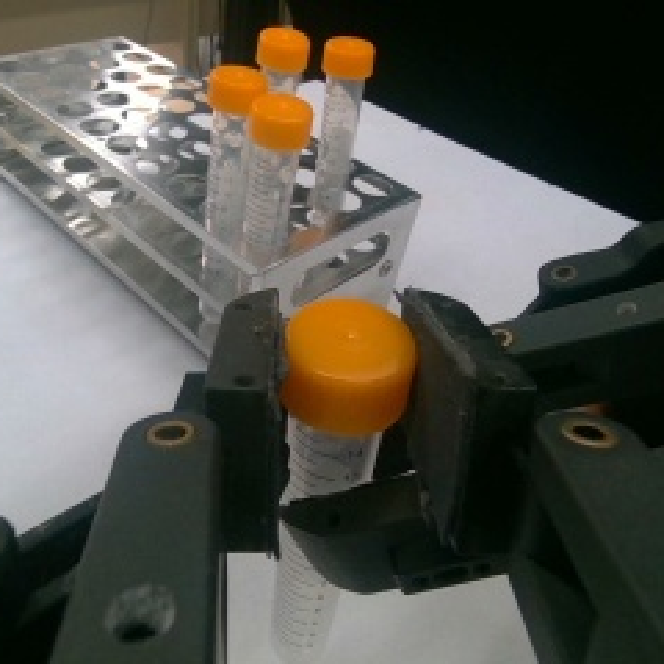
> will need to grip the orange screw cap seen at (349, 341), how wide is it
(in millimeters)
18 mm wide.
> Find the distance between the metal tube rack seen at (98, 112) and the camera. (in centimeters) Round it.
Depth: 30 cm.
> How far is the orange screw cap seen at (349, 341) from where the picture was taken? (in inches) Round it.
Looks like 3 in.
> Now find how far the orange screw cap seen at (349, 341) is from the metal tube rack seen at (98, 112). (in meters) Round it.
Roughly 0.26 m in a straight line.
